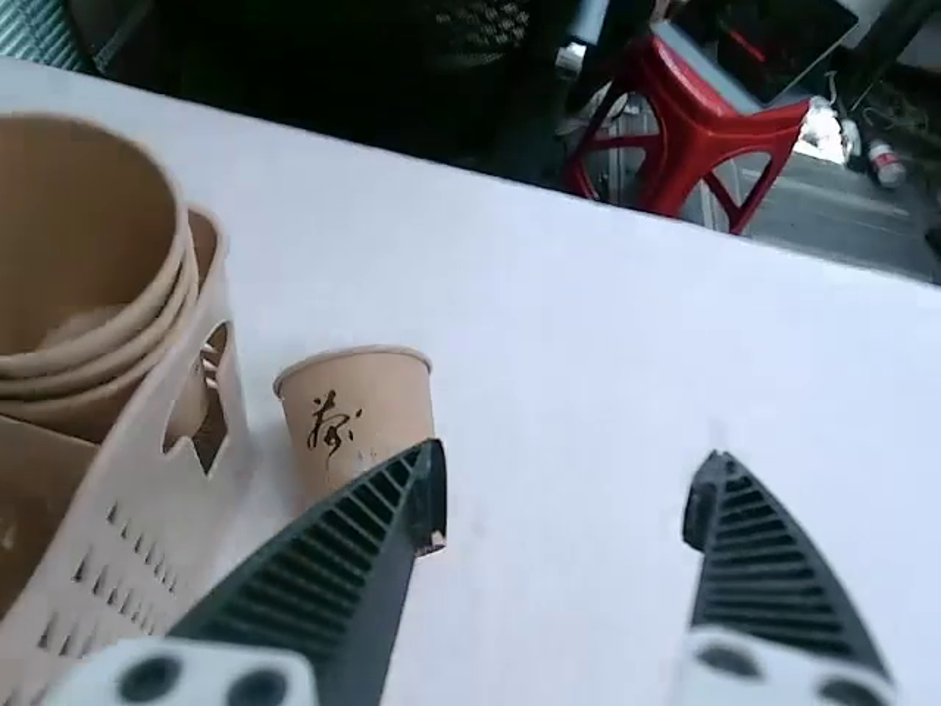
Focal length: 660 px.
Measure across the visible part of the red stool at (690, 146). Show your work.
Physical span ≈ 38.1 cm
Edges: (598, 108), (772, 180)
Apparent span = √((772 − 598)² + (180 − 108)²) = 188 px
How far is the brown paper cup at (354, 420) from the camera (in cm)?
27.4
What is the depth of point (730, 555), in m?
0.099
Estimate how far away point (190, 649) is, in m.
0.077
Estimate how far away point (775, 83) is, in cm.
114.9
